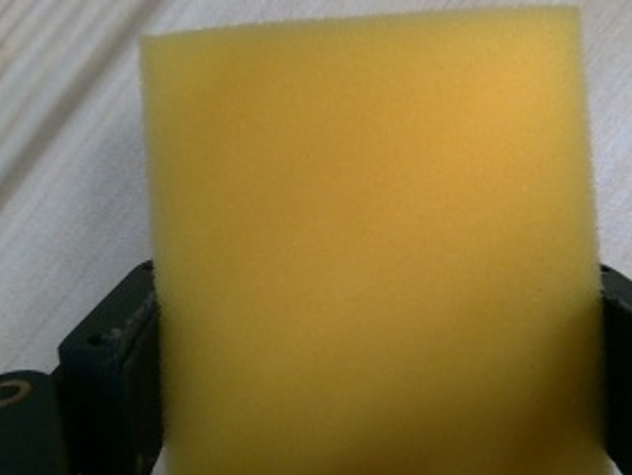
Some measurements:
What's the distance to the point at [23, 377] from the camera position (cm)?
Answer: 7 cm.
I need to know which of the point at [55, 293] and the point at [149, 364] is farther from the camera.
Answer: The point at [55, 293].
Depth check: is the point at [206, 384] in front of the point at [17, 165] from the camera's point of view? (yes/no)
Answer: Yes.
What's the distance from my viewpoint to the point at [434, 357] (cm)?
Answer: 7 cm.
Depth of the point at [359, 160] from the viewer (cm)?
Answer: 7 cm.
